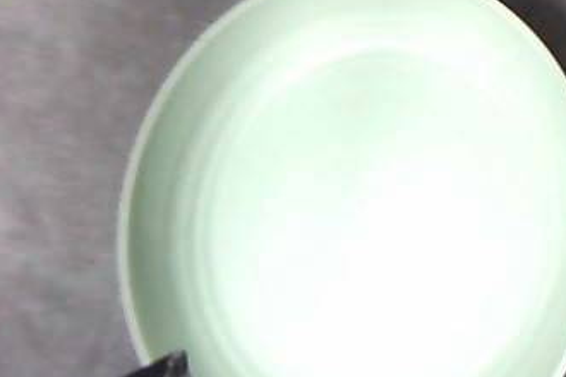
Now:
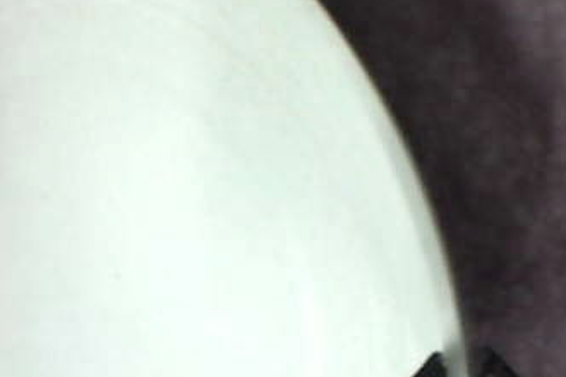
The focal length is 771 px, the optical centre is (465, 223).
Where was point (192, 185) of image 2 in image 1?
[428, 150]
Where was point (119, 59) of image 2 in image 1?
[396, 85]
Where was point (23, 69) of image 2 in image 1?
[336, 92]
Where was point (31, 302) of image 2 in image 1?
[313, 222]
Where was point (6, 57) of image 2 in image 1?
[327, 86]
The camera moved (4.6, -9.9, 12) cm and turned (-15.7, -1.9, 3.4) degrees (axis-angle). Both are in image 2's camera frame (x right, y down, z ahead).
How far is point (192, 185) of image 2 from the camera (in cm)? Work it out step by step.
In image 1: (428, 150)
Lens distortion: small
Corrected for the turn = (428, 150) rotated by (15.7, 1.9, -3.4) degrees = (441, -73)
Disparity in y = -73 - 185 = -258 px
Pixels from centre = -73 - 223 = -296 px
Depth = (focal length * move down - pixels from centre * move ahead) / disparity = (771 * (-9.9) - (-296) * 12) / (-258) = (-7632.9 - (-3552)) / (-258) = -4080.9 / (-258) = 15.8 cm
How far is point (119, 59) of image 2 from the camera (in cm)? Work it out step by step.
In image 1: (396, 85)
Lens distortion: small
Corrected for the turn = (396, 85) rotated by (15.7, 1.9, -3.4) degrees = (401, -145)
Disparity in x = 401 - 119 = 282 px
Pixels from centre = 401 - 465 = -64 px
Depth = (focal length * move right - pixels from centre * move ahead) / disparity = (771 * 4.6 - (-64) * 12) / 282 = (3546.6 - (-768)) / 282 = 4314.6 / 282 = 15.3 cm
